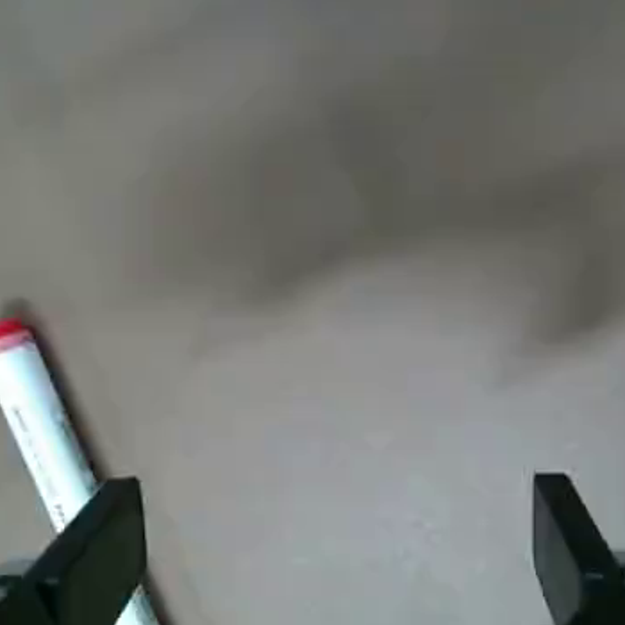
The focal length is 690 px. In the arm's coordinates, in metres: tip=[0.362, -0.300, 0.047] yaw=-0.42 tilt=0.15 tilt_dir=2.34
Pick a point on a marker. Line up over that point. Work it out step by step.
Marker: at (11, 359)
Spot straight below the gripper: (373, 435)
Gap right in the image ≈ -0.107 m
Gap up in the image ≈ 0.022 m
Image right, in the arm's axes = (cos(yaw), sin(yaw)) = (cos(-0.42), sin(-0.42)) = (0.913, -0.408)
Image up, in the arm's axes = (-sin(yaw), cos(yaw)) = (0.408, 0.913)
Move = gap right · image right + gap up · image up = -0.107 · (0.913, -0.408) + 0.022 · (0.408, 0.913) = (-0.089, 0.064) m
Goal = tip + move = (0.362, -0.300) + (-0.089, 0.064) = (0.273, -0.236) m
Length of the move = √((-0.089)² + 0.064²) = 0.110 m
Lined up before the move (within 0.02 m)? 0.110 ≥ 0.02, so no
